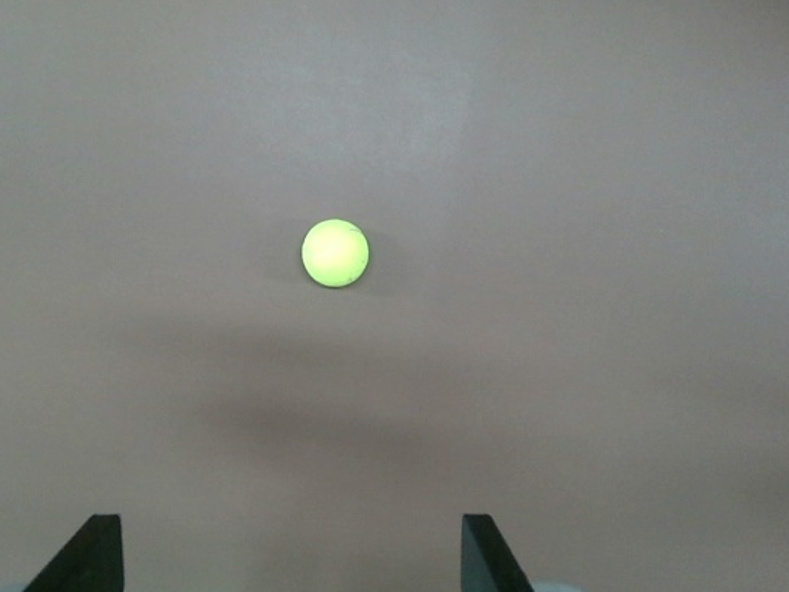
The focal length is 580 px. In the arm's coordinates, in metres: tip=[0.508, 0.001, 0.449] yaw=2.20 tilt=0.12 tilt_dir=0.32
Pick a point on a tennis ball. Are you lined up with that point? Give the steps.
Tennis ball: at (336, 246)
Going straight down, the gripper lands at: (335, 283)
Gap right in the image ≈ 0.003 m
Gap up in the image ≈ 0.038 m
Image right, in the arm's axes = (cos(yaw), sin(yaw)) = (cos(2.20), sin(2.20)) = (-0.589, 0.808)
Image up, in the arm's axes = (-sin(yaw), cos(yaw)) = (-0.808, -0.589)
Move = gap right * image right + gap up * image up = 0.003 * (-0.589, 0.808) + 0.038 * (-0.808, -0.589) = (-0.032, -0.020) m
Target = tip + move = (0.508, 0.001) + (-0.032, -0.020) = (0.476, -0.019) m
Length of the move = sqrt((-0.032)^2 + (-0.020)^2) = 0.038 m
Lined up (within 0.02 m)? 0.038 >= 0.02, so no
